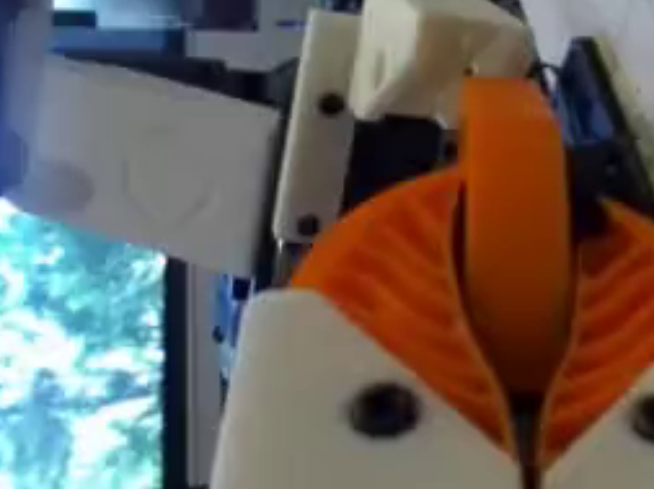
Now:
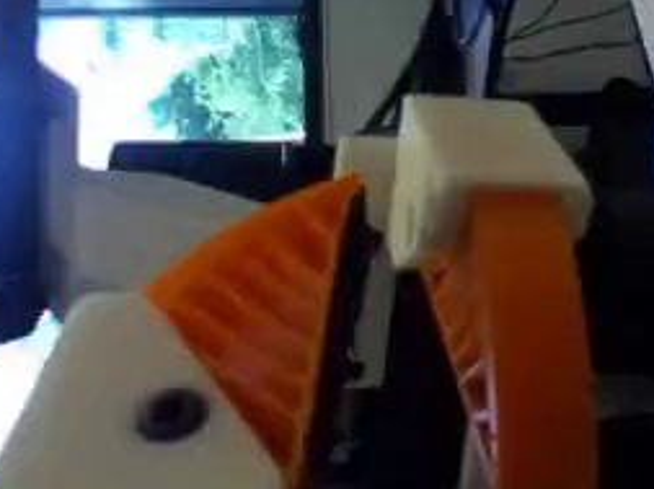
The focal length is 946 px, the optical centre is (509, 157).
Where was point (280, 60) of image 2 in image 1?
hidden
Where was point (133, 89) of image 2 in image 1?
out of view
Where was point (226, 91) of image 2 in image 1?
hidden
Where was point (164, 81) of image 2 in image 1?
hidden
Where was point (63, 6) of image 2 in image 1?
out of view
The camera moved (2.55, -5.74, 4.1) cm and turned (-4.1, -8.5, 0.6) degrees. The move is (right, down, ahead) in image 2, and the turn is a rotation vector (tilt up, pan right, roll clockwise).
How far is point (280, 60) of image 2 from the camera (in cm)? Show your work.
In image 1: hidden, so can't triangulate
Depth ≈ 346.1 cm
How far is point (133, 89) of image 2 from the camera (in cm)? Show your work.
In image 1: out of view, so can't triangulate
Depth ≈ 341.8 cm
